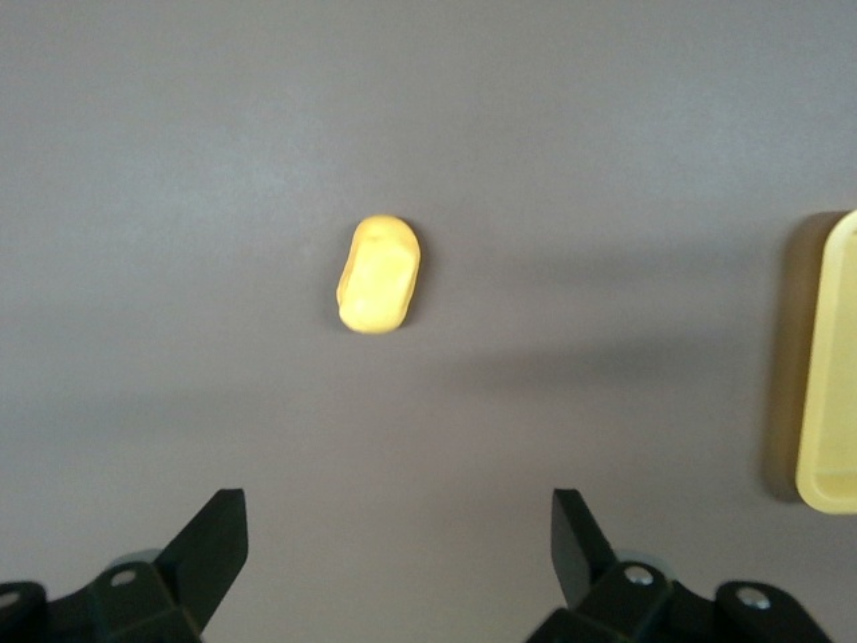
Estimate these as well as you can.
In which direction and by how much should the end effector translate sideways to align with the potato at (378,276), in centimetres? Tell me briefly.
Approximately 3 cm to the left.
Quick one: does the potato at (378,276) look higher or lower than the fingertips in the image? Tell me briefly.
In the image, the potato at (378,276) appears higher than the fingertips.
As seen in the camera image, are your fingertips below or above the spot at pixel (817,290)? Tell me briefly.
The fingertips appear below the spot at pixel (817,290) in the camera image.
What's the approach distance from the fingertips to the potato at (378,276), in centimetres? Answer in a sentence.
I'd say 23 cm.
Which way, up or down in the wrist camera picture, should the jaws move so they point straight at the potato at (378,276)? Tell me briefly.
Up from the camera's view.
